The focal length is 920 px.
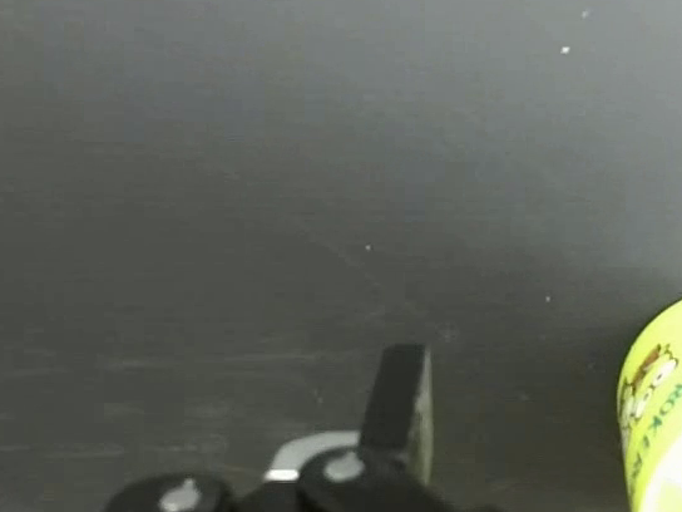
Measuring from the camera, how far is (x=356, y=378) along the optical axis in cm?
33.9

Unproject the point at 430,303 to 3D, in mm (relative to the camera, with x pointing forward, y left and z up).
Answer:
(326, -32, -17)

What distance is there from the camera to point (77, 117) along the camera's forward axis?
1.110 feet

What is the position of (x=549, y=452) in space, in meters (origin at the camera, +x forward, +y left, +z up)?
(0.329, -0.076, -0.072)

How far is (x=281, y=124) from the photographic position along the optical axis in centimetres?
32.3

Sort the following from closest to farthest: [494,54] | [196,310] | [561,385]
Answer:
[494,54] < [561,385] < [196,310]

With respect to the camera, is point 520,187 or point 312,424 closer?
point 520,187

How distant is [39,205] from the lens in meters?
0.350

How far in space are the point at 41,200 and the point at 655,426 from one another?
0.744 ft

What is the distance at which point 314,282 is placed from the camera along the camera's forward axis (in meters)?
0.334

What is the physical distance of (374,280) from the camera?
1.078 ft

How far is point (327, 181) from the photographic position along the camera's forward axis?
32.4 centimetres

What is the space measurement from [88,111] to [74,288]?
64 millimetres

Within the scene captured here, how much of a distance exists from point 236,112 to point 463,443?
0.467 feet

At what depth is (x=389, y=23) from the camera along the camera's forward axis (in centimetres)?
30.7

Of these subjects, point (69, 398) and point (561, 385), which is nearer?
point (561, 385)

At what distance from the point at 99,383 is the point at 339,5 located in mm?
165

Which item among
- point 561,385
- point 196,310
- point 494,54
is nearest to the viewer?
point 494,54

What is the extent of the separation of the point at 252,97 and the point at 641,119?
131 mm

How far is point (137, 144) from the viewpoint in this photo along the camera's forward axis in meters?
0.336

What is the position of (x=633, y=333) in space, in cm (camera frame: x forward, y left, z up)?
(31.2, -10.3, -2.7)

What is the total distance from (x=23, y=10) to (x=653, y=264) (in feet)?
0.751

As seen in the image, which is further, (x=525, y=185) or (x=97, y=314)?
(x=97, y=314)
